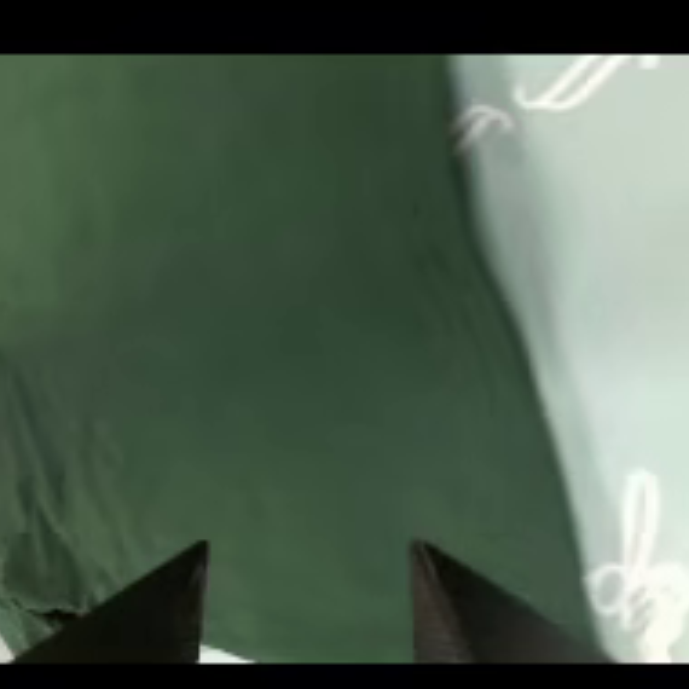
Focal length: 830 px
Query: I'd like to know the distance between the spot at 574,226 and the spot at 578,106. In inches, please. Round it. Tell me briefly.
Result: roughly 1 inch
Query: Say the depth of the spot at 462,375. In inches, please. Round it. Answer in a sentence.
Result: The spot at 462,375 sits about 9 inches away.
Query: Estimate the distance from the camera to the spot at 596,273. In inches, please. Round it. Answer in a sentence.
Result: The depth is 8 inches.
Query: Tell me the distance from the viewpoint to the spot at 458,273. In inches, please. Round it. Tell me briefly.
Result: Around 9 inches.
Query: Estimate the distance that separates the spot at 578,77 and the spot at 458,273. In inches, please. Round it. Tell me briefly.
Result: Just about 2 inches.
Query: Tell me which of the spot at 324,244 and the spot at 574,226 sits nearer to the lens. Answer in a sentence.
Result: The nearer one is the spot at 574,226.
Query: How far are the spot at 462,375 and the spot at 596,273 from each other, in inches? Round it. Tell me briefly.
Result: approx 2 inches
